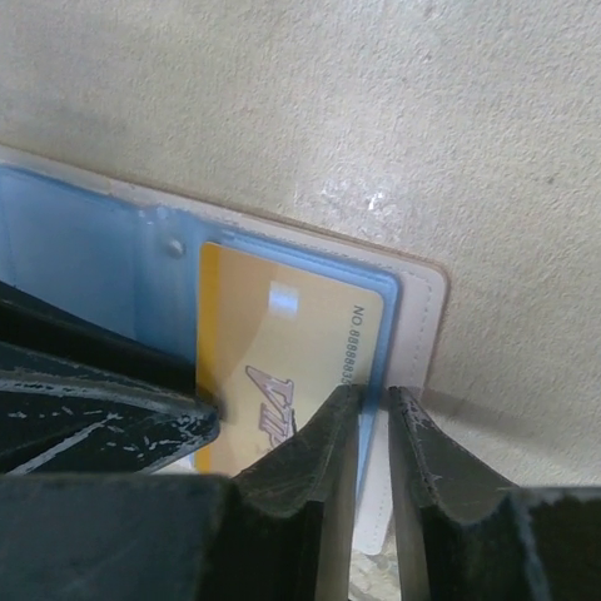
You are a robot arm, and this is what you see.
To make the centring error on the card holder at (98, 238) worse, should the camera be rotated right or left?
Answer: Right.
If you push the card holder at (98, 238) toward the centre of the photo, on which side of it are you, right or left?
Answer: Left.
